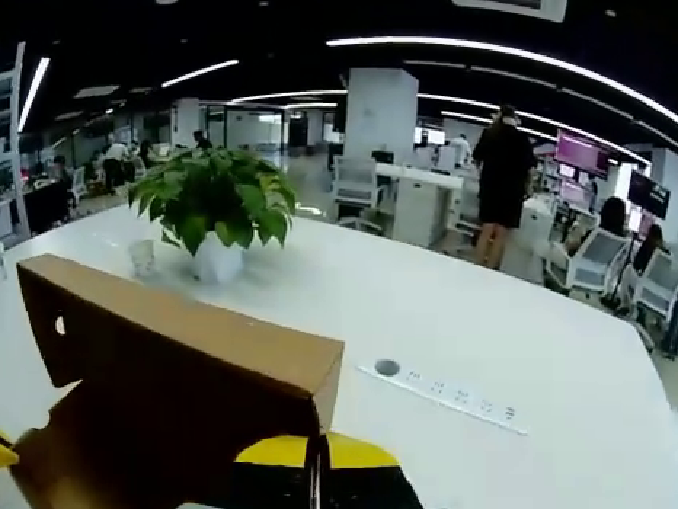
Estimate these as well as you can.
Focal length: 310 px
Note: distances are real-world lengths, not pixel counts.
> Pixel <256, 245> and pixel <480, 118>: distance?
~611 centimetres
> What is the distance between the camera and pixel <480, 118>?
Pixel <480, 118> sits about 536 centimetres away.
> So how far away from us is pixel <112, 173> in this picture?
About 419 centimetres.
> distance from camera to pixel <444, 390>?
Somewhere near 42 centimetres.
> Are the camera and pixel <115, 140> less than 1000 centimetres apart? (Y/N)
Y
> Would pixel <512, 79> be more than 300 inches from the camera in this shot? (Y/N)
N
